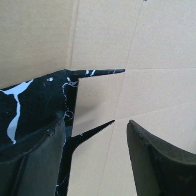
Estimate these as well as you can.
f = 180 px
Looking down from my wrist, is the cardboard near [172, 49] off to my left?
nope
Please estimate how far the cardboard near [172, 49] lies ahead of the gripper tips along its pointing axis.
Approximately 8.9 centimetres.
